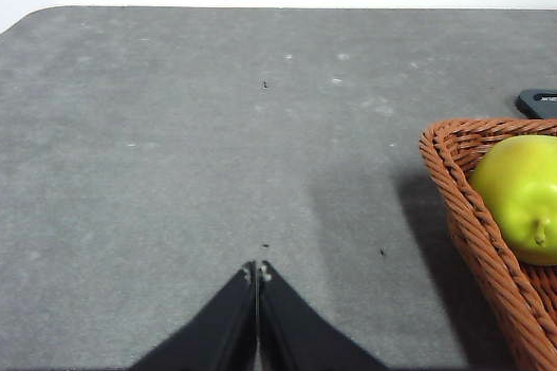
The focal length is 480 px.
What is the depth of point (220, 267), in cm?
29.1
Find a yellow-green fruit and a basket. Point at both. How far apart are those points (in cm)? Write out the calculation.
Yellow-green fruit: pixel (537, 195), depth ~ 23.7 cm
Basket: pixel (470, 233), depth ~ 22.8 cm
Offset across the image ~ 4.1 cm
Depth offset = 23.7 - 22.8 = 0.9 cm
Distance = sqrt(offset across the image**2 + depth offset**2) = sqrt(4.1**2 + 0.9**2) = 4.2 cm
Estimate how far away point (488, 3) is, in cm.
72.7
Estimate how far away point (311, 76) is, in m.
0.524
